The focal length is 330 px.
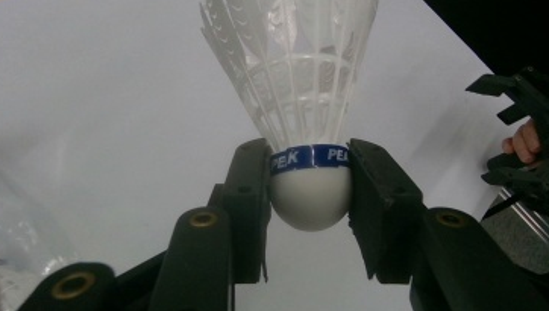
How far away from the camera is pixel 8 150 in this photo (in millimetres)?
273

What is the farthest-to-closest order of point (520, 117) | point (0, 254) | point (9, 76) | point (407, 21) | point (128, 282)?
point (407, 21), point (520, 117), point (9, 76), point (0, 254), point (128, 282)

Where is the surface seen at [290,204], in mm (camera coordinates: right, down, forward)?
(4, 12, 85)

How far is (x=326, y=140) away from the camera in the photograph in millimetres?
83

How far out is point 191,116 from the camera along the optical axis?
1.081 ft

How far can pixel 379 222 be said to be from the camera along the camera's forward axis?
0.074m

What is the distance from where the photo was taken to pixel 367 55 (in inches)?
16.64

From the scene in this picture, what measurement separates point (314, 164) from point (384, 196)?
0.73 inches

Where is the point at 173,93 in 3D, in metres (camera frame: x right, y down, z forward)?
(-0.102, -0.063, 0.331)

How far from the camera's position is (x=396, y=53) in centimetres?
43.9

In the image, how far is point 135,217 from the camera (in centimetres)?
28.8

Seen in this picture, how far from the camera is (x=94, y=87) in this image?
30.9 cm

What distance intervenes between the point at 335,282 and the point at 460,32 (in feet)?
1.410

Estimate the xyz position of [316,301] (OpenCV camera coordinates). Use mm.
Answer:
(39, 137, 313)

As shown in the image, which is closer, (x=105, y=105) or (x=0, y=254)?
(x=0, y=254)

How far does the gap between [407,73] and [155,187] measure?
0.344 metres

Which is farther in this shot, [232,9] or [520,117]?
[520,117]

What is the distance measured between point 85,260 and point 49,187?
0.224 feet

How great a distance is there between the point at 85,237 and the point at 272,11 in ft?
0.882

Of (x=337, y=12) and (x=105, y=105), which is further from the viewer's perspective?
(x=105, y=105)

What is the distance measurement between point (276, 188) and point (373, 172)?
0.025 metres

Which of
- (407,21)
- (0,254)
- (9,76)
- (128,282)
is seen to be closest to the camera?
(128,282)

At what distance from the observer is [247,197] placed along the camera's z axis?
0.243 ft
